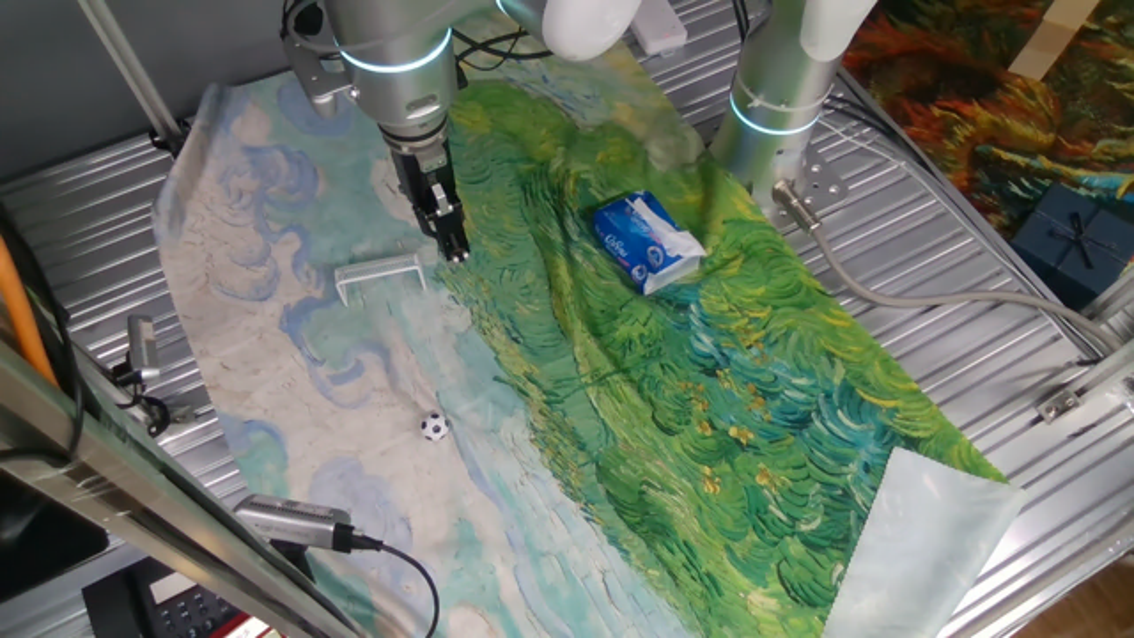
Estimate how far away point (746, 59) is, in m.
1.037
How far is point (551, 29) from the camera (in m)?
0.631
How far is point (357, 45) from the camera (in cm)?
66.6
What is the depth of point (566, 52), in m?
0.649
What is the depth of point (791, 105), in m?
1.040
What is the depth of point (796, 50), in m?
0.964
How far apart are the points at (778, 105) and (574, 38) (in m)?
0.489
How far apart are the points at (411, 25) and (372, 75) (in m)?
0.073
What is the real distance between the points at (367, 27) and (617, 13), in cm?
19.8
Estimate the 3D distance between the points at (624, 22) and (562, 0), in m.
0.069
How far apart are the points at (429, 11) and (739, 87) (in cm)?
54.0
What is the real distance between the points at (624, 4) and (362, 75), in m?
0.233
